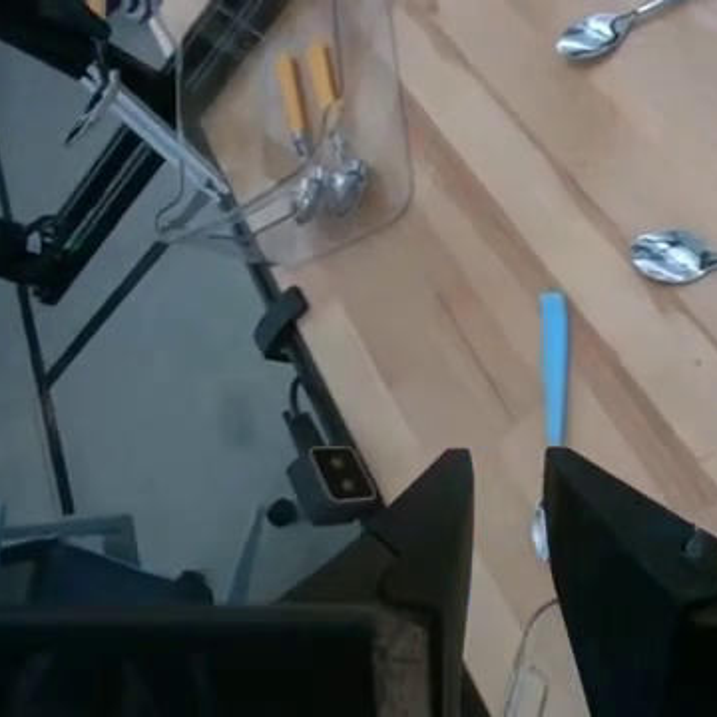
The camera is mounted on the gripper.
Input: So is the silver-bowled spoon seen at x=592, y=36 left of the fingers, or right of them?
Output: right
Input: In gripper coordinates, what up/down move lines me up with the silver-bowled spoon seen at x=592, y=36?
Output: up: 10.7 cm
